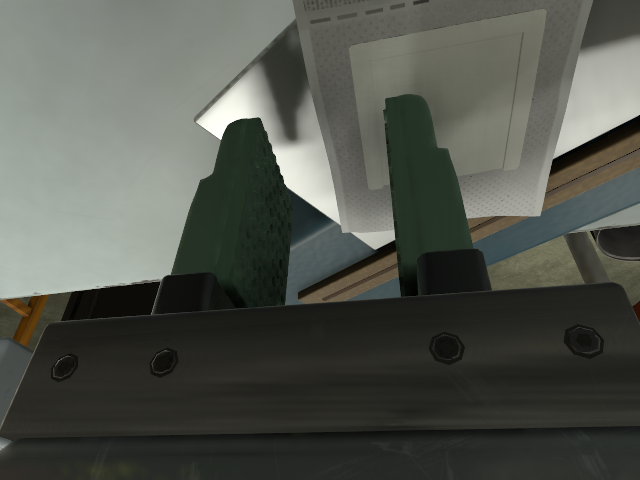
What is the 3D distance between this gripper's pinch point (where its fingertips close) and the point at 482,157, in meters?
0.050

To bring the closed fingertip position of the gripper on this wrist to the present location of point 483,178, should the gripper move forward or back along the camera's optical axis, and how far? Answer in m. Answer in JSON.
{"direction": "forward", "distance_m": 0.020}

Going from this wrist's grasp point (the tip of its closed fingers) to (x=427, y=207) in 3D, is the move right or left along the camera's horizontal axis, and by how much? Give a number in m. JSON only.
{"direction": "right", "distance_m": 0.017}

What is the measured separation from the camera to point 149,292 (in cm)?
74.1

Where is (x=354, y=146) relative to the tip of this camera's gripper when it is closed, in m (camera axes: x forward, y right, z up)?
(0.010, 0.007, 0.006)

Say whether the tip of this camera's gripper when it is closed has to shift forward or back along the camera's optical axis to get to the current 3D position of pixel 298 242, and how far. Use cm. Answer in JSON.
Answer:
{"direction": "forward", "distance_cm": 6.5}

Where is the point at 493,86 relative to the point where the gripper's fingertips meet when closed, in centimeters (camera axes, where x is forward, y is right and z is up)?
(-0.6, 4.5, 2.0)

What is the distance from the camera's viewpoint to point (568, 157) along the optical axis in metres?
0.154

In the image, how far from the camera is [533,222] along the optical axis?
0.184 m

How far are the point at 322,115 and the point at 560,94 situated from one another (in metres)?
0.069

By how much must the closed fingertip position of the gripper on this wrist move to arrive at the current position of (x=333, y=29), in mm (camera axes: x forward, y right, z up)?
(-15, 0, 31)

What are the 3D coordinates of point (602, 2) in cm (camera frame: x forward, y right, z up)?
(11.1, 7.2, 6.0)

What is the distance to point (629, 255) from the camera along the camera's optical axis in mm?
1081

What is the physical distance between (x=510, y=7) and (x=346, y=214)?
0.083 meters

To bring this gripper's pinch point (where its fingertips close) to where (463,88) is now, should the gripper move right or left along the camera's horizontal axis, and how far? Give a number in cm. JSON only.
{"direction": "right", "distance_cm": 3.7}

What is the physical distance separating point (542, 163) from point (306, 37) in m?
0.089

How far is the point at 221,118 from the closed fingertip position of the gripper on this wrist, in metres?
0.039

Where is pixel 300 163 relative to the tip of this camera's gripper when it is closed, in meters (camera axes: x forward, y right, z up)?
(0.024, -0.011, 0.003)

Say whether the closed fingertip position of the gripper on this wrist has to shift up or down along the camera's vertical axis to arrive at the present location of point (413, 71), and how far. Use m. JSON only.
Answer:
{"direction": "up", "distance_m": 0.023}

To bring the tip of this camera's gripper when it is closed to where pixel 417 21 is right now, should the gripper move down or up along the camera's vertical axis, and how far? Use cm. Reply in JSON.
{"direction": "up", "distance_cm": 3.2}
